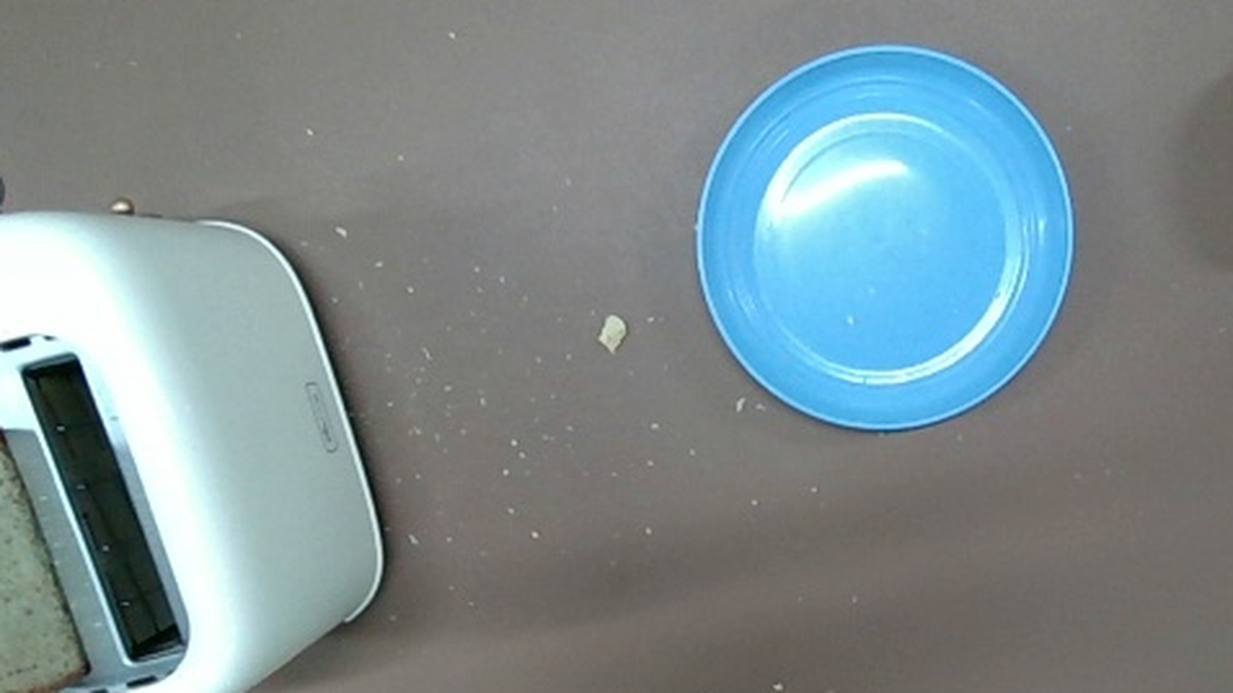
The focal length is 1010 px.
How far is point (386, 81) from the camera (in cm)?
53.4
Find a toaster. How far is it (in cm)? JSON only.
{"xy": [146, 358], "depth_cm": 40.1}
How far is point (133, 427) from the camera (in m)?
0.400
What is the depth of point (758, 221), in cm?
53.5
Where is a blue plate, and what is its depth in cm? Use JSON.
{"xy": [887, 210], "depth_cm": 53.7}
